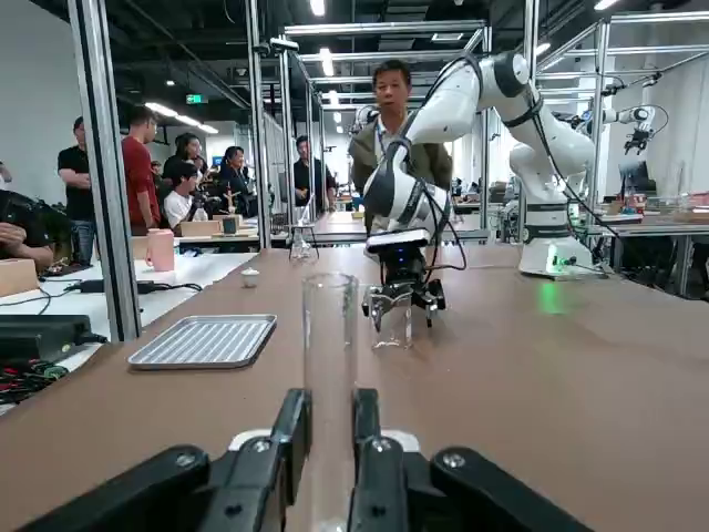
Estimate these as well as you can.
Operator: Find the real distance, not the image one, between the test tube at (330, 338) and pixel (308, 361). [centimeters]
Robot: Looks like 1.1 centimeters.
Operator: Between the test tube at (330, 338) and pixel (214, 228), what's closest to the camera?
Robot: The test tube at (330, 338) is closer.
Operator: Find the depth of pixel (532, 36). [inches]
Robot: It's roughly 70.1 inches from the lens.
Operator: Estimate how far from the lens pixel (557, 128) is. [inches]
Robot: Roughly 43.8 inches from the viewpoint.
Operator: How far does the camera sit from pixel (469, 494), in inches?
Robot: About 3.6 inches.
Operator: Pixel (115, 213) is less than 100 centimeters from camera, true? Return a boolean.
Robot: True
